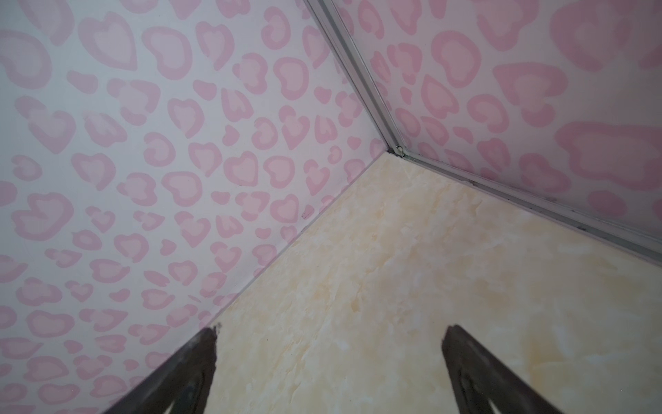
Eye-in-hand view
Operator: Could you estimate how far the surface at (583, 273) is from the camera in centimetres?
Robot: Approx. 22.1 cm.
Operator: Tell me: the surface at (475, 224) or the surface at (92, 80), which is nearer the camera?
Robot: The surface at (475, 224).
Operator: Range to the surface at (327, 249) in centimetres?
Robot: Approx. 46.6 cm.
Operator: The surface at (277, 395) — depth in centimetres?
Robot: Approx. 34.0 cm.
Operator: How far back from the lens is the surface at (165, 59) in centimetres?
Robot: Approx. 39.1 cm.
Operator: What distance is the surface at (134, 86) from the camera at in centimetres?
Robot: Approx. 39.1 cm.
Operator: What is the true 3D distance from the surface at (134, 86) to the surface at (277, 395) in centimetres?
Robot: Approx. 51.9 cm.
